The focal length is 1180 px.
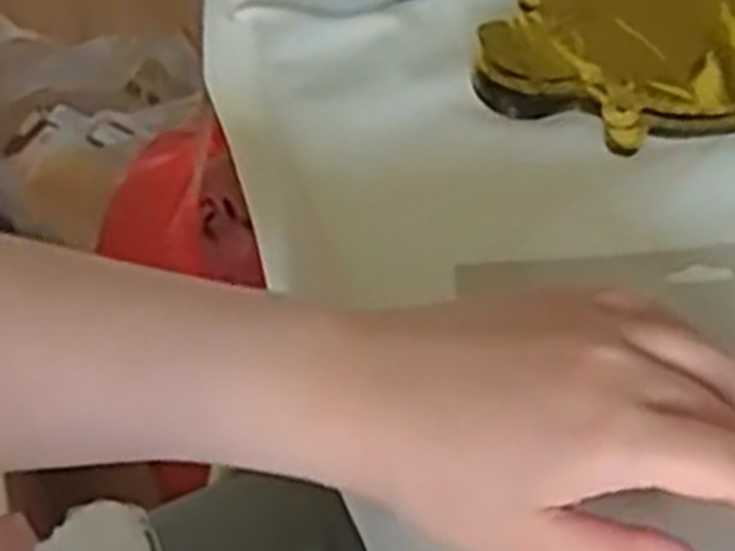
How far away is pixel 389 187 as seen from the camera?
485 mm

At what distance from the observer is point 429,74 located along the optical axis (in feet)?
1.691

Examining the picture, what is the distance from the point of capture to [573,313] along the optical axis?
0.370m

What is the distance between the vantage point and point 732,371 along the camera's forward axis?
1.260 feet

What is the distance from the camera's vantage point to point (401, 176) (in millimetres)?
489

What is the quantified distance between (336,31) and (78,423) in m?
0.224

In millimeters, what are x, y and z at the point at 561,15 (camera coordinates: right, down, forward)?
(90, -120, 529)

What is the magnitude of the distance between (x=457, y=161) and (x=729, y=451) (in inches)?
7.40

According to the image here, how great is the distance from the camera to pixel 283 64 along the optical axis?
1.721 feet

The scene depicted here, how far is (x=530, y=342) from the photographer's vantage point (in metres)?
0.361

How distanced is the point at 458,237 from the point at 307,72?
110mm

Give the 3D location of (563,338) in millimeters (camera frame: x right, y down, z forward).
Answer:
(61, 19, 360)

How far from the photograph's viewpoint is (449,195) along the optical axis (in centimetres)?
48.2

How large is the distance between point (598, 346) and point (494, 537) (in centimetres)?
6.5

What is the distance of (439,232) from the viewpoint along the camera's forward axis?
0.472 metres

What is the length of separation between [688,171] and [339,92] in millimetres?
155

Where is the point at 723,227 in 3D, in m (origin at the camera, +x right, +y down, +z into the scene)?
(0.146, -0.019, 0.470)
